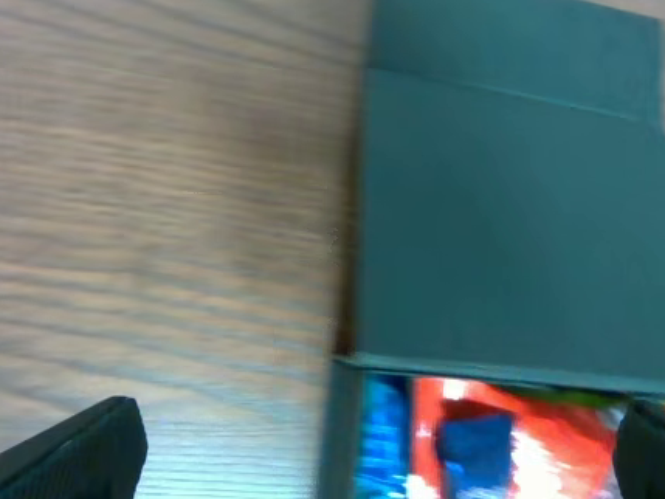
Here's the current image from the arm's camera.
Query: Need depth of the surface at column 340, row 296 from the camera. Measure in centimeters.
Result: 27.0 centimeters
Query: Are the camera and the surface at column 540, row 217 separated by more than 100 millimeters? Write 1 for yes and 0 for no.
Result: 1
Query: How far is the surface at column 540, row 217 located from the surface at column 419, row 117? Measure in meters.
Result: 0.083 meters
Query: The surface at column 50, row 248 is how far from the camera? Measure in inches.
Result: 10.1 inches
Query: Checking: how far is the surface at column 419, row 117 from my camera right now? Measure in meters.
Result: 0.268 meters
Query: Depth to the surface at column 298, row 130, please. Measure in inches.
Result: 11.0 inches
